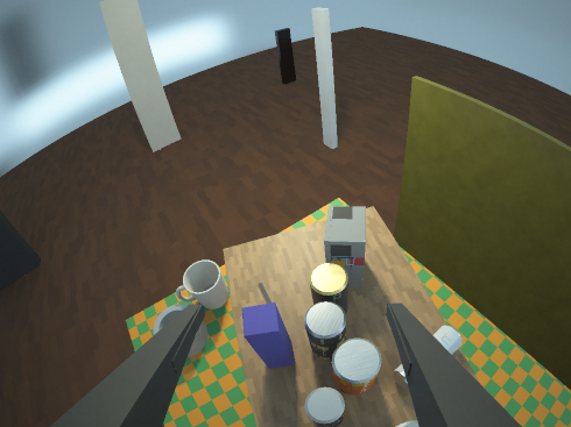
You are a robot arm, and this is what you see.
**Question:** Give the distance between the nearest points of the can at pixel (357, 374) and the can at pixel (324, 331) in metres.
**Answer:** about 0.01 m

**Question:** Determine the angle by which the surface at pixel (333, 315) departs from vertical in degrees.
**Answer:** about 90°

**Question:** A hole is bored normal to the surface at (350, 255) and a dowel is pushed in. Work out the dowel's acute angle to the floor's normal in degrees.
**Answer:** about 90°

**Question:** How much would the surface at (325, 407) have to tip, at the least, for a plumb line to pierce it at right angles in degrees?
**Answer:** about 0°

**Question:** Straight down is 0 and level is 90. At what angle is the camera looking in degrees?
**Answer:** about 45°

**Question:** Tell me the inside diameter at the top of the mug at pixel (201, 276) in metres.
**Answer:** about 0.08 m

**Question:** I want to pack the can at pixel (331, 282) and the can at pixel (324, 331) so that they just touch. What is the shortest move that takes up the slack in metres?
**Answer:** about 0.01 m

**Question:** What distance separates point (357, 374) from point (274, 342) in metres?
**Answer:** about 0.13 m

